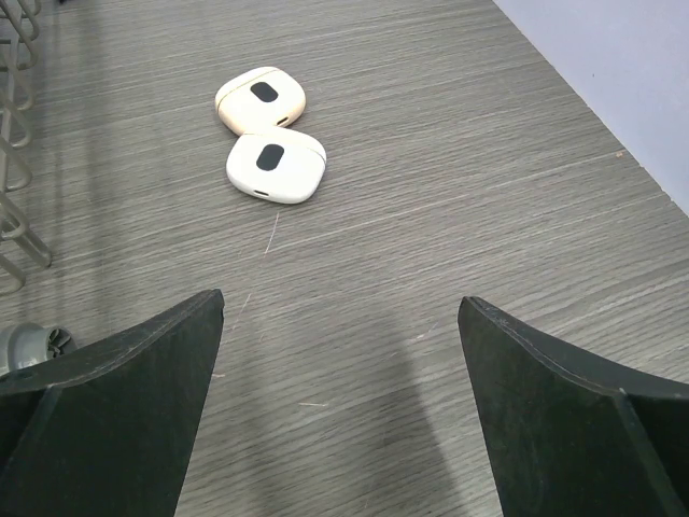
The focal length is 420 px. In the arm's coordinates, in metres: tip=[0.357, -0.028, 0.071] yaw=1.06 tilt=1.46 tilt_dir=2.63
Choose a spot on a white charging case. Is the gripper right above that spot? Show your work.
White charging case: at (276, 164)
Going straight down, the gripper lands at: (338, 363)
Error right in the picture ≈ -0.036 m
Error up in the picture ≈ 0.100 m
Picture right, in the arm's axes = (cos(yaw), sin(yaw)) = (cos(1.06), sin(1.06)) = (0.489, 0.872)
Picture up, in the arm's axes = (-sin(yaw), cos(yaw)) = (-0.872, 0.489)
Move = error right * picture right + error up * picture up = -0.036 * (0.489, 0.872) + 0.100 * (-0.872, 0.489) = (-0.105, 0.018) m
Target = tip + move = (0.357, -0.028) + (-0.105, 0.018) = (0.252, -0.010) m
Length of the move = sqrt((-0.105)^2 + 0.018^2) = 0.107 m
Lined up (within 0.02 m)? 0.107 >= 0.02, so no
